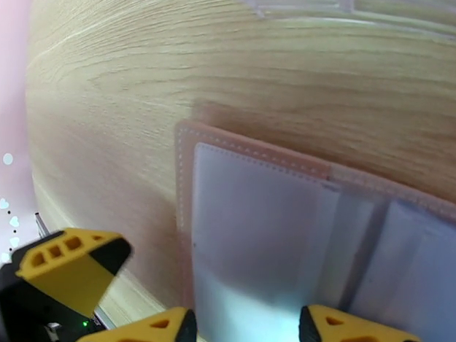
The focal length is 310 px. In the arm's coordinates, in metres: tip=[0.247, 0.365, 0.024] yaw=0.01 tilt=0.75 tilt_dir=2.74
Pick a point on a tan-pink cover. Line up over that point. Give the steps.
Tan-pink cover: pixel (190, 131)
Spot straight below the gripper: (278, 298)
Error right in the image: about -0.043 m
Error up in the image: about 0.055 m
Image right, in the arm's axes = (cos(yaw), sin(yaw)) = (cos(0.01), sin(0.01)) = (1.000, 0.010)
Image up, in the arm's axes = (-sin(yaw), cos(yaw)) = (-0.010, 1.000)
Move = error right * image right + error up * image up = -0.043 * (1.000, 0.010) + 0.055 * (-0.010, 1.000) = (-0.044, 0.055) m
Target = tip + move = (0.247, 0.365) + (-0.044, 0.055) = (0.203, 0.420) m
Distance to move = sqrt((-0.044)^2 + 0.055^2) = 0.070 m
Lined up to begin with (within 0.02 m)? 0.070 >= 0.02, so no
